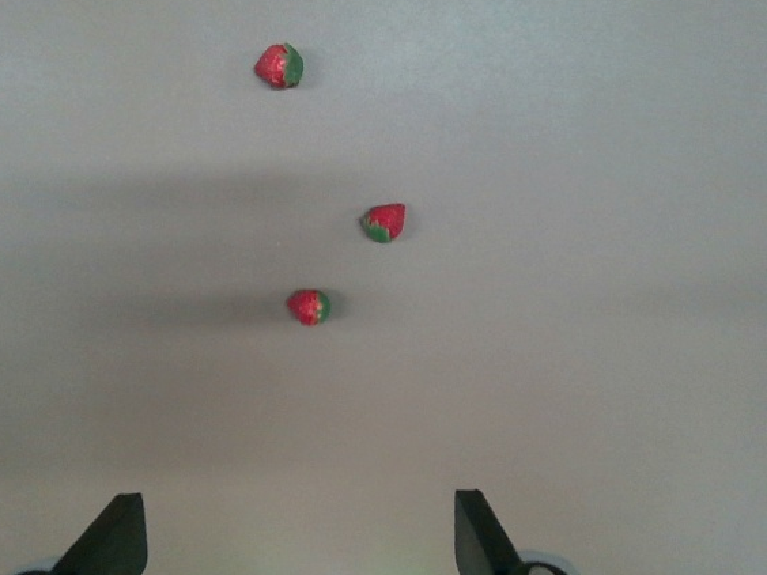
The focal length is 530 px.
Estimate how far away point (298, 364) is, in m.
0.508
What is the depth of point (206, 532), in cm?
58.2
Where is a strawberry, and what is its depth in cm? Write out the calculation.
Location: (279, 67)
Edges: (263, 52), (300, 79)
Size in pixels = sqrt((300 - 263)^2 + (79 - 52)^2) = 46 px
Actual size: about 3.2 cm
Depth = focal length * actual size / size in pixels = 530 * 3.2 / 46 = 36.9 cm
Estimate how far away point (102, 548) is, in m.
0.123
